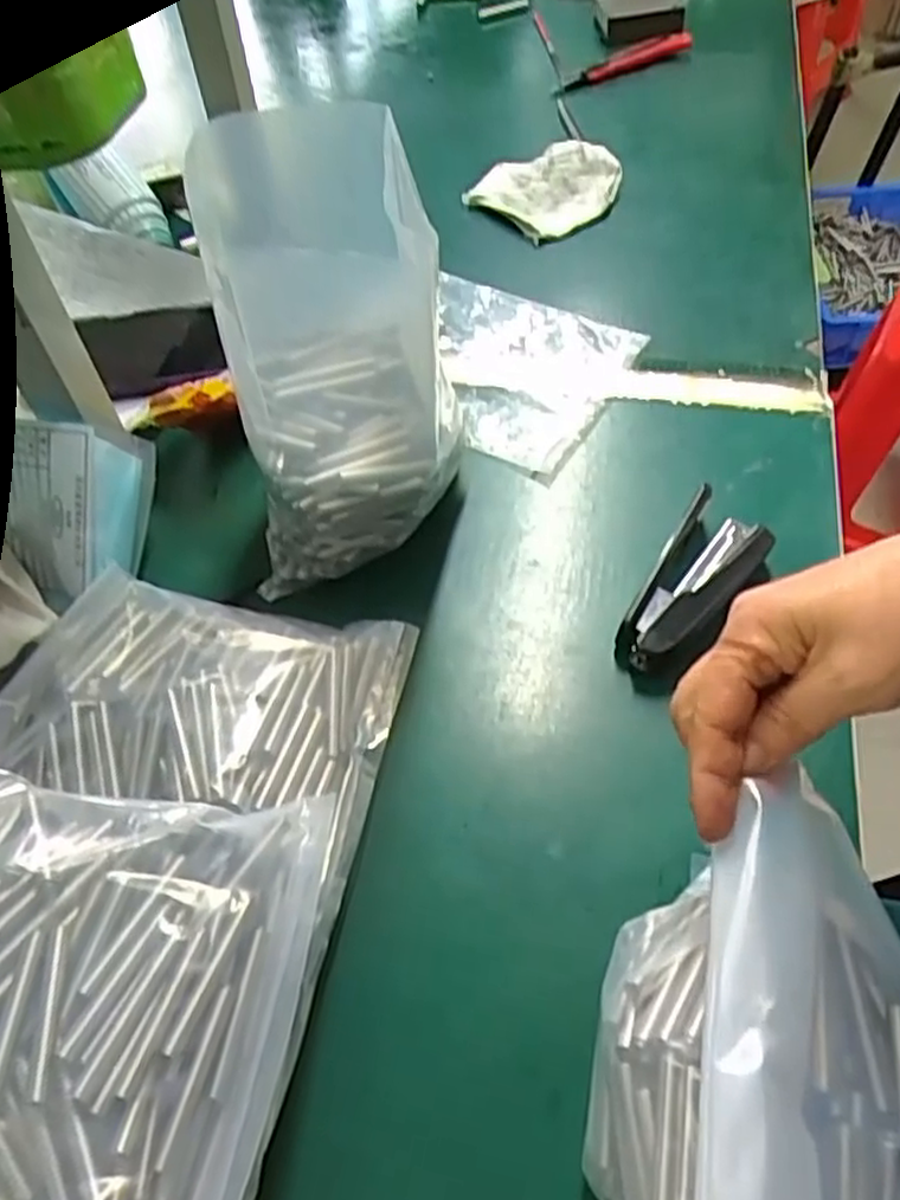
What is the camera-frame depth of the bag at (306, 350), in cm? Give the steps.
Opposite edges: (290, 106), (376, 559)
Actual size across the line of sight ≈ 25.4 cm
Size in pixels = √((376 - 290)² + (559 - 106)²) = 461 px
Focal length ≈ 830 px
Distance = focal length · actual size / size in pixels = 830 · 25.4 / 461 = 45.7 cm
